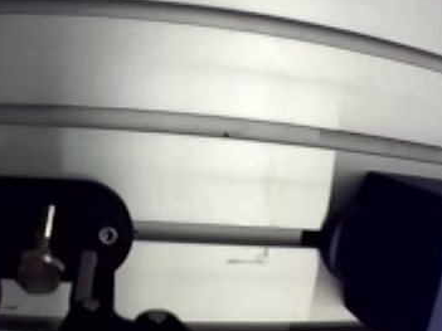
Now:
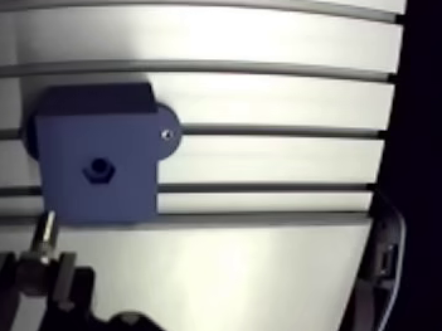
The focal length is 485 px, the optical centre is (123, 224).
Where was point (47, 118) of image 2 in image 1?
out of view
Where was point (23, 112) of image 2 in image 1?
[330, 205]
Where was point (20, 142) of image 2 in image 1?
[315, 252]
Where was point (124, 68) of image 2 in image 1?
[441, 160]
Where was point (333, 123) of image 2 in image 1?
out of view
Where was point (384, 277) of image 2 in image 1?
out of view
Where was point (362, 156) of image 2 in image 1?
out of view
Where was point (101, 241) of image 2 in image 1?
out of view
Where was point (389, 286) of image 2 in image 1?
out of view
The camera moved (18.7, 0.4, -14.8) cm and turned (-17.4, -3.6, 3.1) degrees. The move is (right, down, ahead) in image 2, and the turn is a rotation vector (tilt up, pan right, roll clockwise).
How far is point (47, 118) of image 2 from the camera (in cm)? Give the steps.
In image 1: out of view, so can't triangulate
Depth by eye ≈ 28.4 cm
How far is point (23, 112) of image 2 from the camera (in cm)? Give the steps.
In image 1: (330, 205)
Lens distortion: too large to triangulate
Depth by eye ≈ 35.1 cm
